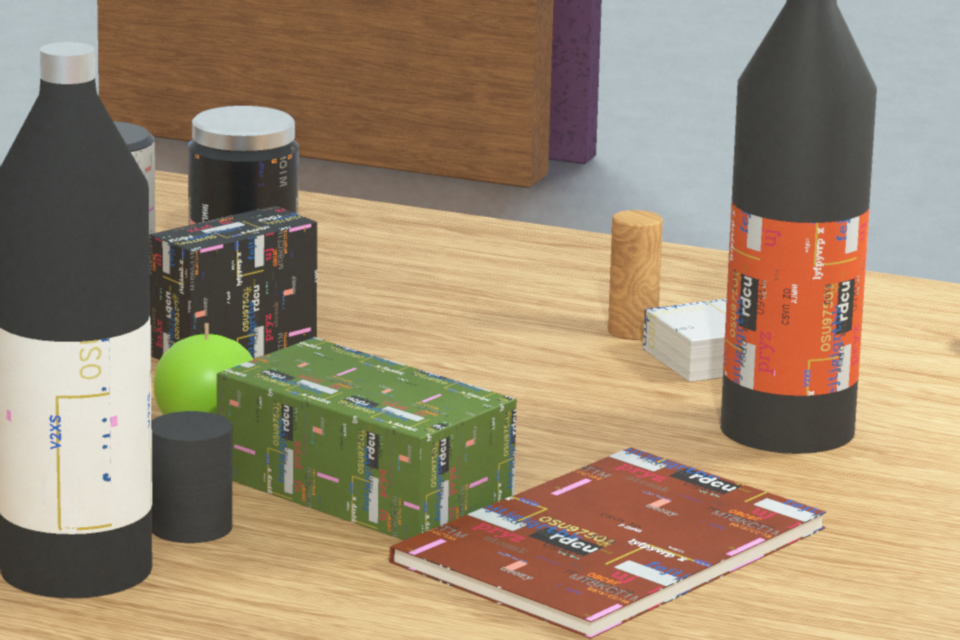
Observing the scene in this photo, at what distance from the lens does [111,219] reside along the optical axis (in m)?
1.85

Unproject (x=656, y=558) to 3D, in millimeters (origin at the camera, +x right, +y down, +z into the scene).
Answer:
(103, 139, 1960)

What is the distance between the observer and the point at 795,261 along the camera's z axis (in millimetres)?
2112

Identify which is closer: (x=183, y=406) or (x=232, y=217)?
(x=183, y=406)

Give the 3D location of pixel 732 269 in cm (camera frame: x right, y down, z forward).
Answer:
(16.1, -3.2, 214.7)

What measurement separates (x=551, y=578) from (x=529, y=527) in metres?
0.08

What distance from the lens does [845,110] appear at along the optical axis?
2.08m

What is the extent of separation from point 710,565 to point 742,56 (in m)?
3.72

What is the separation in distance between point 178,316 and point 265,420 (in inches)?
9.04

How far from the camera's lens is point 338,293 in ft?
7.99

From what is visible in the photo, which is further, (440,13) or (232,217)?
(440,13)

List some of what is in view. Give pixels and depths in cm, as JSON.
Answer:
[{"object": "cylinder", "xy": [634, 271], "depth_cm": 233.8}, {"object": "box", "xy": [235, 281], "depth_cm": 227.1}]

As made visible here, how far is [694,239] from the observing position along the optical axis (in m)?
4.65

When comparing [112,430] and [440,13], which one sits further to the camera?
[440,13]

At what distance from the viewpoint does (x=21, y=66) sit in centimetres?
544.2

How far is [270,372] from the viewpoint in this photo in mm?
2075

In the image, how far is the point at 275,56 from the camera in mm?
4950

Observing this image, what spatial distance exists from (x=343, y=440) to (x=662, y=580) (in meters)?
0.22
